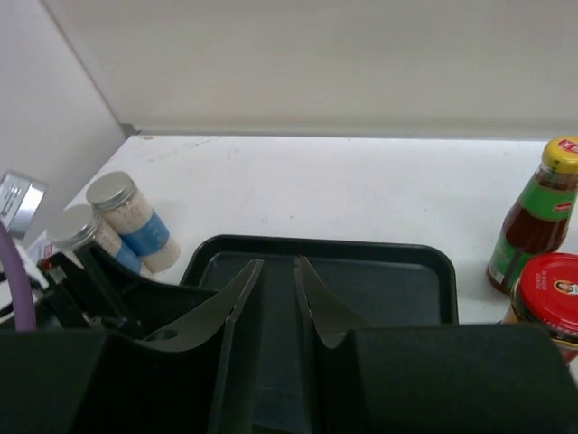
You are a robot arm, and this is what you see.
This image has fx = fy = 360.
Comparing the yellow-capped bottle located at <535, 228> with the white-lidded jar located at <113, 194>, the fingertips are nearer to the yellow-capped bottle.
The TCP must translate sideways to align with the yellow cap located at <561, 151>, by 216 mm right.
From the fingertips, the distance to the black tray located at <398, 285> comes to 321 mm.
